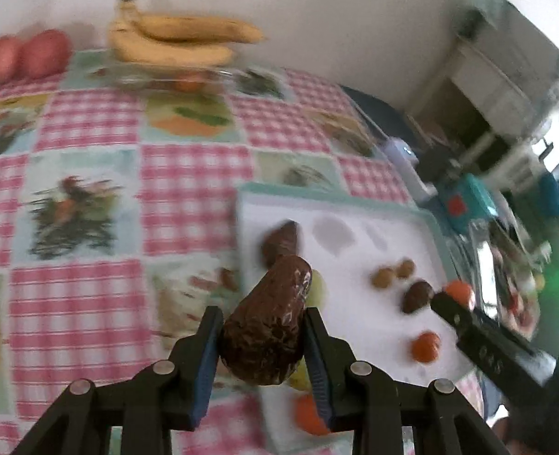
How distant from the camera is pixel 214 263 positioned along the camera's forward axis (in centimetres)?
23.6

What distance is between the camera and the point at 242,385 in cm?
19.1

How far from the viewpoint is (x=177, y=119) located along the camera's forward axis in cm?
29.7

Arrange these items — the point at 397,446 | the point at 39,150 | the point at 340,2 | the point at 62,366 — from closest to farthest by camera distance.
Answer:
the point at 397,446 → the point at 62,366 → the point at 39,150 → the point at 340,2

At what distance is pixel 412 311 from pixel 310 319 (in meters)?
0.233

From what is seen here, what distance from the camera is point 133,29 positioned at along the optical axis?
0.243 m

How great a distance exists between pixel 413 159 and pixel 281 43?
0.314 metres

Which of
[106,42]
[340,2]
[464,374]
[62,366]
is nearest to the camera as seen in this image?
[62,366]

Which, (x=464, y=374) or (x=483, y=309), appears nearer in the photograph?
(x=464, y=374)

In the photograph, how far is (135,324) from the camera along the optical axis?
18.2 centimetres

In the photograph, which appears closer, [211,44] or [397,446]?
[397,446]

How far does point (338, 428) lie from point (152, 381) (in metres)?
0.053

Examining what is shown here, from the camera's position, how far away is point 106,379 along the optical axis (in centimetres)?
15.1

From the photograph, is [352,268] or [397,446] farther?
[352,268]

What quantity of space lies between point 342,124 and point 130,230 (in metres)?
0.380

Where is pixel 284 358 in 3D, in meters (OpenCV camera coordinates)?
(0.002, 0.048, 0.097)

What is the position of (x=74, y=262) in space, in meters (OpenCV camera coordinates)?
(-0.162, 0.027, 0.181)

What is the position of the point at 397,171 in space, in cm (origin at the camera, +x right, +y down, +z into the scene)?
(19.3, -9.2, 43.1)

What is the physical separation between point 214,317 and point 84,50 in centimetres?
48.4

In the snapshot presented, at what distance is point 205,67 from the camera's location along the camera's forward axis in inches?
11.63

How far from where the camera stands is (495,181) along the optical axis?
18.26 inches

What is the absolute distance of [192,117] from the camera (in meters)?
0.308

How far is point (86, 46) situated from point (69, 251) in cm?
37.6
